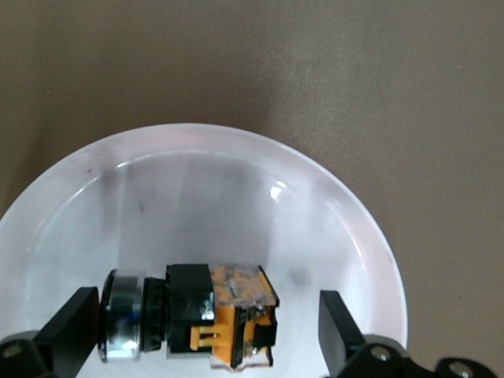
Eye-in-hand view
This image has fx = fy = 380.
To line the hand up with the plate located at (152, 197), how far left or right, and how far up or down? Answer in a sentence. Answer: The in-plane displacement between the gripper axis and the plate amounts to 27 millimetres to the left and 44 millimetres up.
In the approach direction, what's the distance between the fingertips and the plate? Answer in a sentence. Answer: Counting only the direction the gripper points, the plate is ahead of the jaw tips by 7 millimetres.
